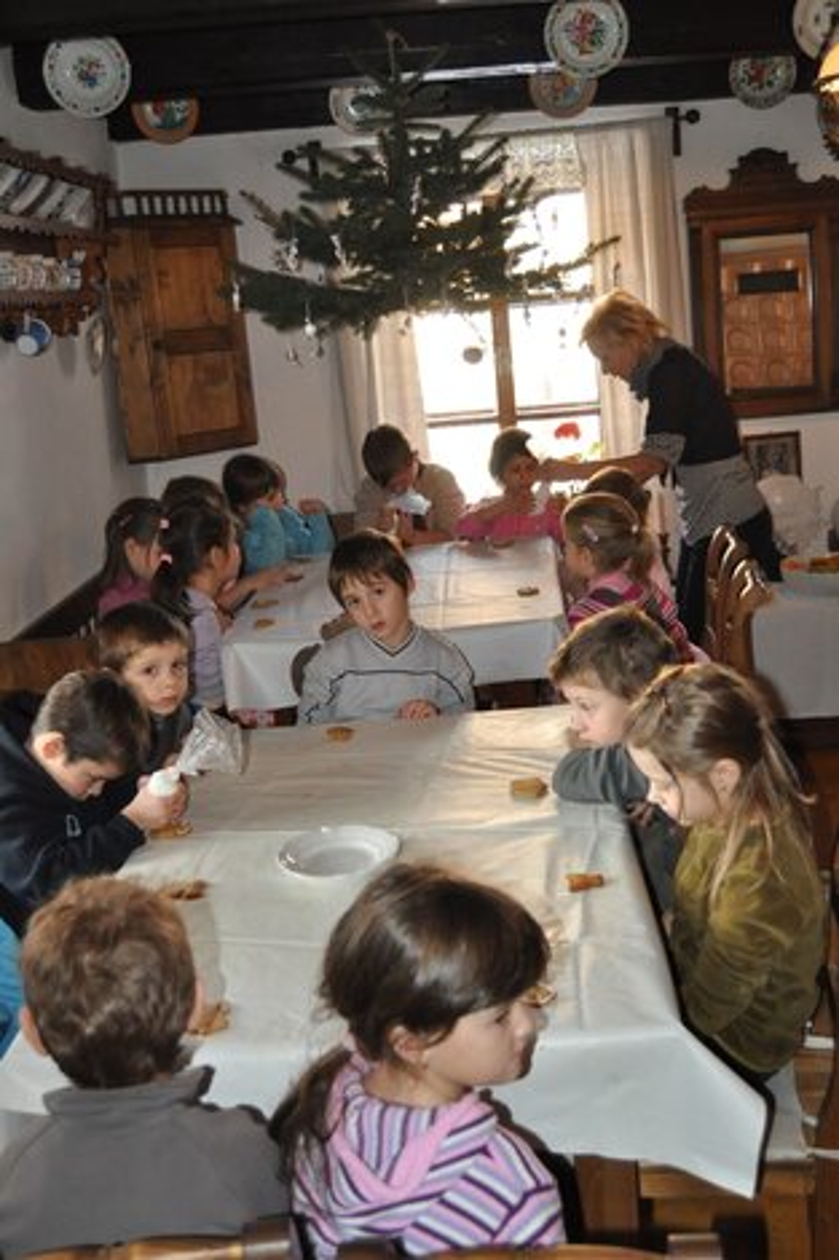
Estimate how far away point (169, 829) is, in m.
2.389
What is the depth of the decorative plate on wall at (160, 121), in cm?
598.8
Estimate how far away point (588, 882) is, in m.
2.066
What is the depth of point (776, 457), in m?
7.234
